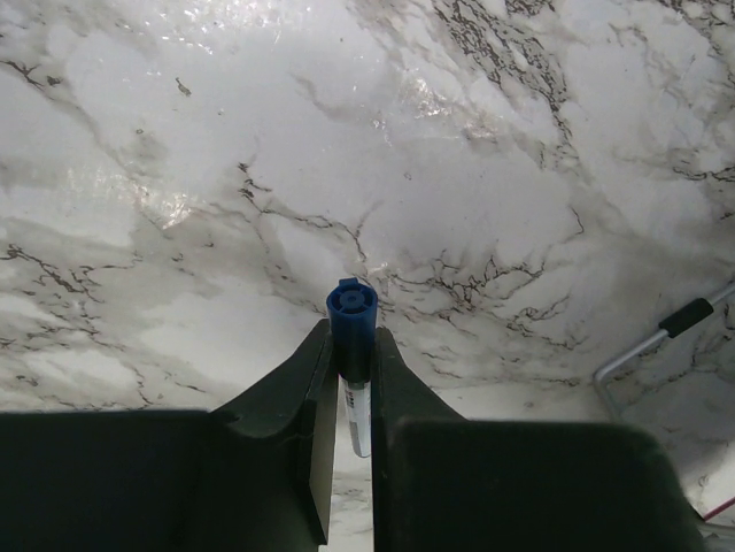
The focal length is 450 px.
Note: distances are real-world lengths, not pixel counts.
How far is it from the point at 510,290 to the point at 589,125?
8.2 centimetres

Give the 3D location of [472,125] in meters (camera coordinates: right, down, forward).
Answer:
(0.042, -0.064, 0.184)

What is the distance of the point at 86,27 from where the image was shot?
145 millimetres

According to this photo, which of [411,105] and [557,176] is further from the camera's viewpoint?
[557,176]

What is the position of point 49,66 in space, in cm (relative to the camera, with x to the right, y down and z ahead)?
(-10.6, -7.1, 14.7)

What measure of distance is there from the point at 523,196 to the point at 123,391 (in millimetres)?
202

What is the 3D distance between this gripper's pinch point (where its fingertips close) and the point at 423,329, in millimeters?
79

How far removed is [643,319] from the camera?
0.249 metres

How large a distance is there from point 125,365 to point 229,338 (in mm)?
46

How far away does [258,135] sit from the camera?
0.555ft

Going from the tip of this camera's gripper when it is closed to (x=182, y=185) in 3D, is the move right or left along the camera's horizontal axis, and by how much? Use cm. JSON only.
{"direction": "left", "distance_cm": 6.6}

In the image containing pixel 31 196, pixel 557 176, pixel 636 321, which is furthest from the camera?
pixel 636 321

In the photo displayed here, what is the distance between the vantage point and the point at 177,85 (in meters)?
0.157

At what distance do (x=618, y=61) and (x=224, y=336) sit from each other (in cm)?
20.5

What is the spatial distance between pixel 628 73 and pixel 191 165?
7.19 inches

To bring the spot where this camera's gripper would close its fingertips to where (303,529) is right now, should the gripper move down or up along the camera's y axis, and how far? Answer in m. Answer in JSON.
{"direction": "down", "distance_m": 0.024}

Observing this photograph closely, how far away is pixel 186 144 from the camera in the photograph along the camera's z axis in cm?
16.5

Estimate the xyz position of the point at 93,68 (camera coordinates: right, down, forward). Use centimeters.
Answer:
(-9.3, -7.2, 15.0)

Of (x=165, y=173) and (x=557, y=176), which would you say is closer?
(x=165, y=173)

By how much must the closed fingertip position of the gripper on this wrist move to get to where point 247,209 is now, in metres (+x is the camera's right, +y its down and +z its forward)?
(-0.043, -0.047, 0.031)

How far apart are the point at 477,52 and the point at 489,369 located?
0.505 ft

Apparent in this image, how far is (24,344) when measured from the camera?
0.185 meters

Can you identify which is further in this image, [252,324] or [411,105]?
[252,324]

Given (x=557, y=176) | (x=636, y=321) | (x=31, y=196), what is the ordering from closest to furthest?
1. (x=31, y=196)
2. (x=557, y=176)
3. (x=636, y=321)

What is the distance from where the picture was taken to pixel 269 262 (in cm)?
19.1

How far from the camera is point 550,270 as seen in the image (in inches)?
8.74

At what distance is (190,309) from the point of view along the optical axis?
193 mm
